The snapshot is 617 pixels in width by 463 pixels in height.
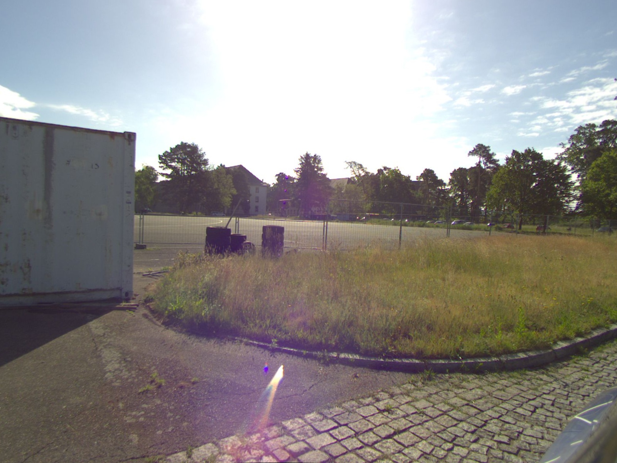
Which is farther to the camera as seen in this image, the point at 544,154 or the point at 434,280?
the point at 544,154

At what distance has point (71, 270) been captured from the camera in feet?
18.1

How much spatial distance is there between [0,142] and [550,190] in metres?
59.9

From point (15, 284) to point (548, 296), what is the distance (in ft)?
27.5

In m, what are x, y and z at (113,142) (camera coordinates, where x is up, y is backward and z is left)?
(1.34, -5.77, 3.05)

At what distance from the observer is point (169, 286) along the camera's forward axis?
6.44 metres

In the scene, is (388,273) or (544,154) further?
(544,154)

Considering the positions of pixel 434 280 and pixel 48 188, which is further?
pixel 434 280

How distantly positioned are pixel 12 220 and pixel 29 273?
762mm

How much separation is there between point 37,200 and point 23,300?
4.58 feet

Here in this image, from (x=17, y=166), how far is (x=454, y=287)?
721 centimetres

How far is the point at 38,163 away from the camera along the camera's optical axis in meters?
5.22

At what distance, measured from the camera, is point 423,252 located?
10.6 meters

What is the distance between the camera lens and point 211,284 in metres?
5.77

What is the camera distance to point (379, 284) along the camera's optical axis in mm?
6891

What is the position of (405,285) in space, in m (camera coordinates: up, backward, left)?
(-0.88, -6.71, -1.65)

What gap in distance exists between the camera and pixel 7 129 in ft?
16.3

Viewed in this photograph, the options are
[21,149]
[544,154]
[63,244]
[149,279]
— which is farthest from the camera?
[544,154]

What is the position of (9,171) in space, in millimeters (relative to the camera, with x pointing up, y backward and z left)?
(808, -5046, 4184)

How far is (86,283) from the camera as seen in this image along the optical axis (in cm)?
564

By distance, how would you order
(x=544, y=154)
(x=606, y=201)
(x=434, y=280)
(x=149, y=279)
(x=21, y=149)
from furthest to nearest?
(x=544, y=154) > (x=606, y=201) > (x=149, y=279) > (x=434, y=280) > (x=21, y=149)

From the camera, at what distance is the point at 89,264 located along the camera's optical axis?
5666 millimetres

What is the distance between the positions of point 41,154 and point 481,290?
23.5ft
